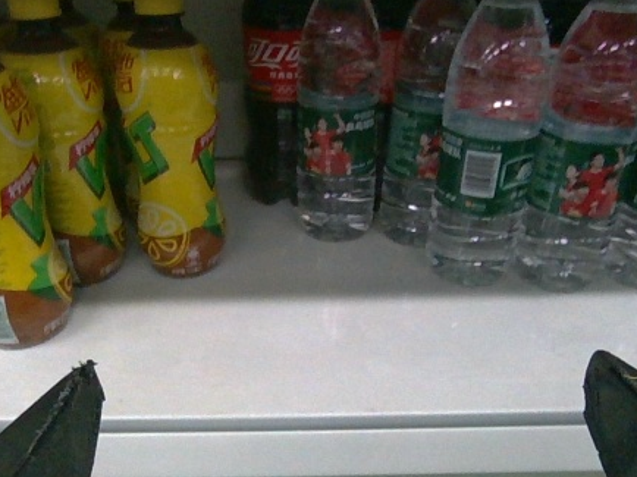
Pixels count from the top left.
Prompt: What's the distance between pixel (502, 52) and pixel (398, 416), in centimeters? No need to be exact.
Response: about 23 cm

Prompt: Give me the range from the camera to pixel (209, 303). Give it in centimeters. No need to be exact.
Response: about 41 cm

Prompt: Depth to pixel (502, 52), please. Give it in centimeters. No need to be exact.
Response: about 37 cm

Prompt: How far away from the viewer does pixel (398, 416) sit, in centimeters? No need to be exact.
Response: about 33 cm

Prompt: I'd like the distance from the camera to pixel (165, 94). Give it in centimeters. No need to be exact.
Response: about 36 cm

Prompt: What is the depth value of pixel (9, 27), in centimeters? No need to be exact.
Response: about 36 cm

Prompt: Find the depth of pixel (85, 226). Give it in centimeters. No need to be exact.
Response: about 40 cm

